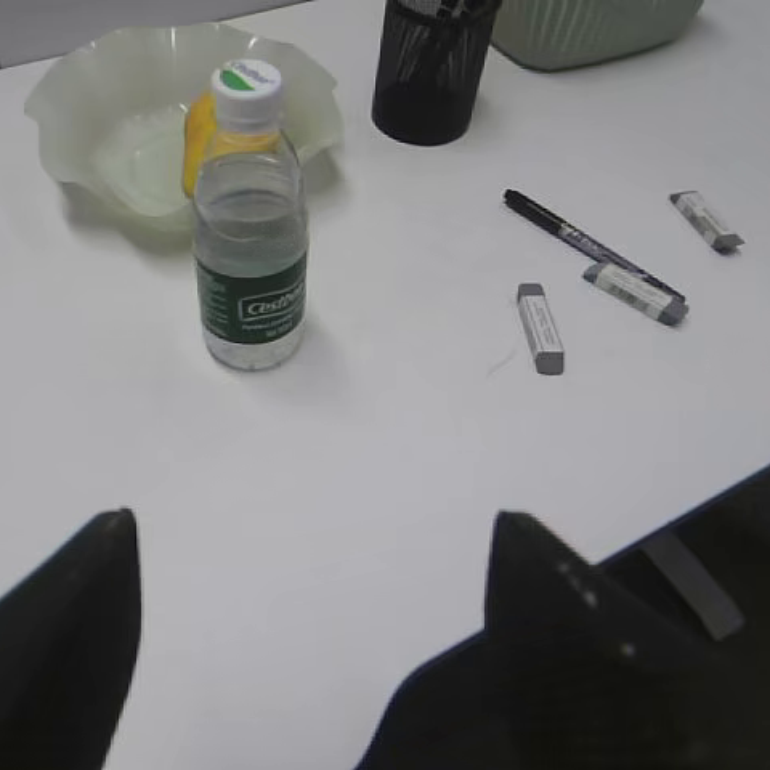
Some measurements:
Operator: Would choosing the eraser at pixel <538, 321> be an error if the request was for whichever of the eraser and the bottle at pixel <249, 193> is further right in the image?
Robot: no
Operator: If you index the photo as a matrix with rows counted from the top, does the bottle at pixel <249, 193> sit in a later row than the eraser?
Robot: no
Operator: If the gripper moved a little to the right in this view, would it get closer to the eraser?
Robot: yes
